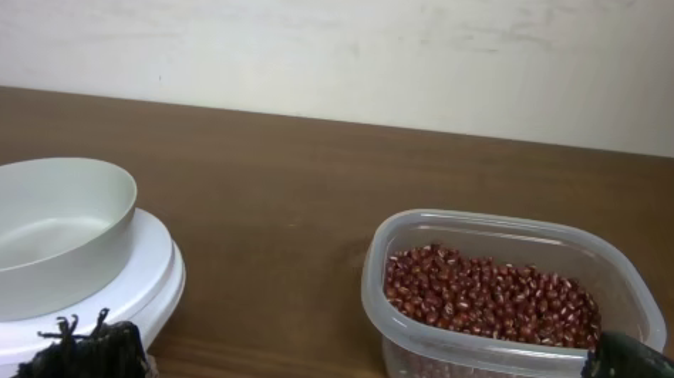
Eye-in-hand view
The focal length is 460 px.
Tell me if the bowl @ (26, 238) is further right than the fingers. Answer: No
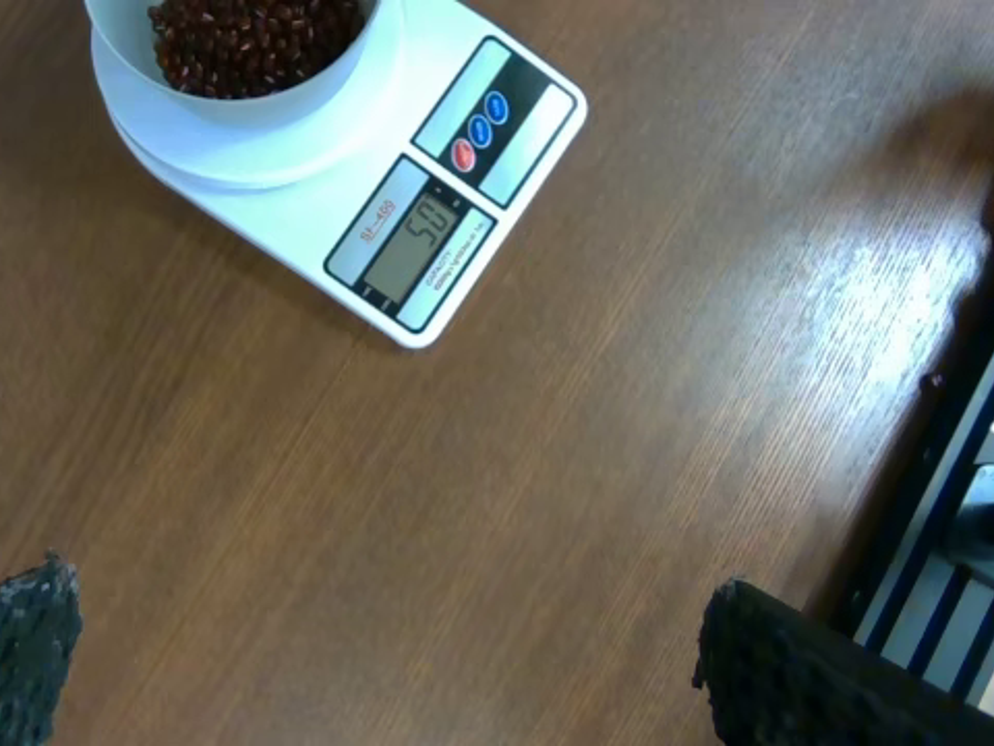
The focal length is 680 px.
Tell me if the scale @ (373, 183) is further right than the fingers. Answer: No
